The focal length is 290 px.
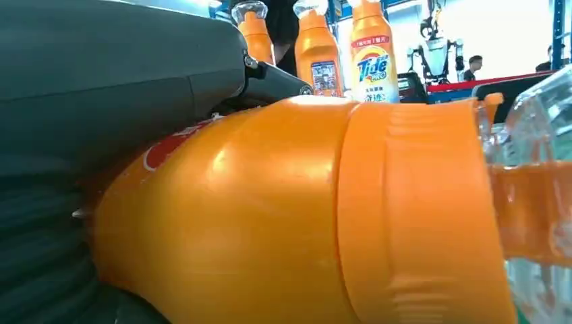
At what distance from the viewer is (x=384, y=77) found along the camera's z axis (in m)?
0.481

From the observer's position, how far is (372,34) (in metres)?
0.475

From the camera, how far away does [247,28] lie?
495 millimetres

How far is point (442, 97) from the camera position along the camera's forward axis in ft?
6.238
